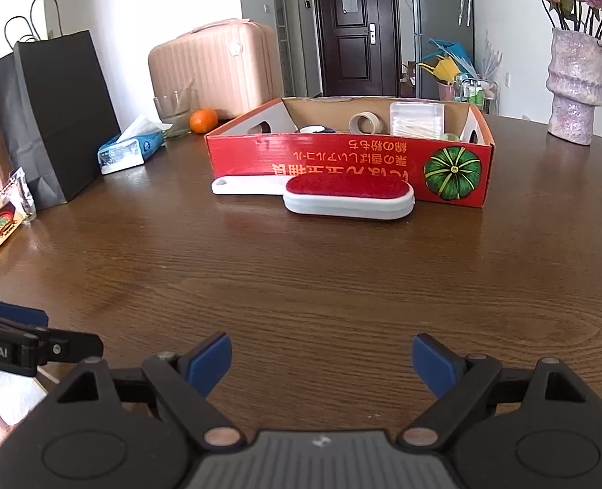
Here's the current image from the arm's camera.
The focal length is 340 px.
Query: Who is nearer to the camera, point x=117, y=59 or point x=306, y=225? Return JSON.
Result: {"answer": "point x=306, y=225"}
Query: How far does the camera sit from point x=575, y=141 in cm? Return JSON.
Result: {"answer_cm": 48.1}
Query: If you measured straight from point x=296, y=30 to point x=117, y=59 with a ruler, what would you get in cm? Return JSON.
Result: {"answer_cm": 208.5}
Query: Does point x=272, y=260 sit beyond the 40 centimeters mark from the camera? Return JSON.
Result: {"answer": false}
Query: does point x=406, y=242 sit closer to the lens than point x=342, y=366 does
Return JSON.
Result: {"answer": false}
Query: Tell me the distance from the camera to point x=296, y=30. Measure in cm. Return JSON.
Result: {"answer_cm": 348.0}
